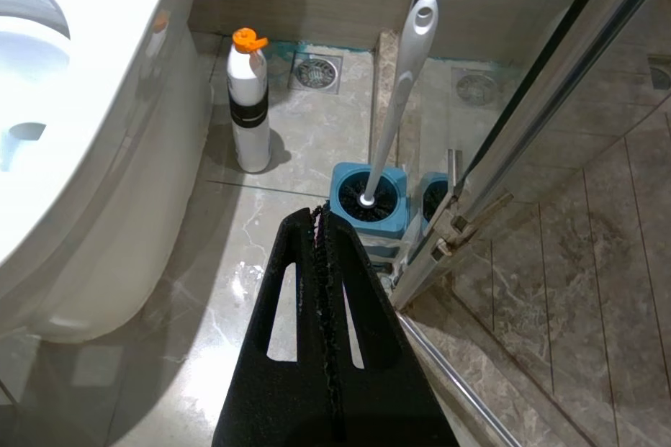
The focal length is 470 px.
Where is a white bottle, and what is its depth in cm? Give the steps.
Pixel: (248, 98)
Endpoints: (229, 100), (267, 100)
Apparent size = 267 - 229 = 38 px
True size: about 5.5 cm
Depth = focal length * true size / apparent size = 470 * 5.5 / 38 = 68.0 cm
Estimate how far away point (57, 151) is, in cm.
36.9
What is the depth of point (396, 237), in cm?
58.2
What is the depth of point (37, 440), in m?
0.63
